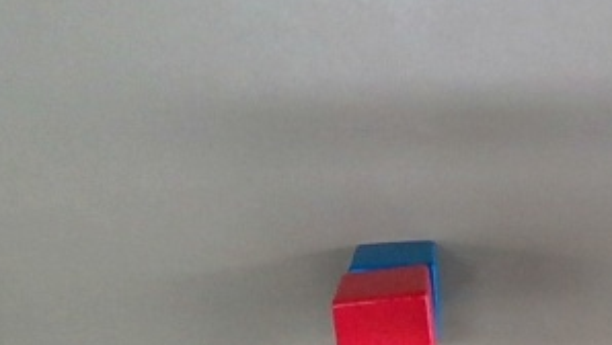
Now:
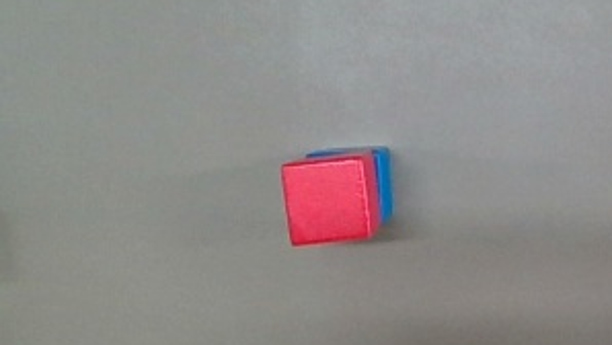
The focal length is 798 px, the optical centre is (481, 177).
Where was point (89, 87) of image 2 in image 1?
[82, 175]
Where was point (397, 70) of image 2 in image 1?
[447, 156]
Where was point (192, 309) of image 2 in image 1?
out of view
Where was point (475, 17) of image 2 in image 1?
[538, 96]
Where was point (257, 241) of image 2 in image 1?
out of view
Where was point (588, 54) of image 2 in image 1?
out of view
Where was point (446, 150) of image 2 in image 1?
[502, 245]
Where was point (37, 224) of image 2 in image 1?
[26, 331]
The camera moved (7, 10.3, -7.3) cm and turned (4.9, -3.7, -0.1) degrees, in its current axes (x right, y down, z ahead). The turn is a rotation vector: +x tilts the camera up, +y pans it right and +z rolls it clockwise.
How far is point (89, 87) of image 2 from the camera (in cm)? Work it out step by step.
In image 1: (82, 175)
Lens distortion: small
Corrected for the turn = (82, 175) rotated by (-4.9, 3.7, 0.1) degrees = (143, 242)
Shift in y = 242 - 87 = 155 px
Pixels from centre = 242 - 177 = 65 px
Depth = (focal length × move down - pixels from centre × move ahead) / shift = (798 × 10.3 - 65 × (-7.3)) / 155 = (8219.4 - (-474.5)) / 155 = 8693.9 / 155 = 56.1 cm
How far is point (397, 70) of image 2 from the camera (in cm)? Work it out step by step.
In image 1: (447, 156)
Lens distortion: small
Corrected for the turn = (447, 156) rotated by (-4.9, 3.7, 0.1) degrees = (499, 224)
Shift in y = 224 - 70 = 154 px
Pixels from centre = 224 - 177 = 47 px
Depth = (focal length × move down - pixels from centre × move ahead) / shift = (798 × 10.3 - 47 × (-7.3)) / 154 = (8219.4 - (-343.1)) / 154 = 8562.5 / 154 = 55.6 cm
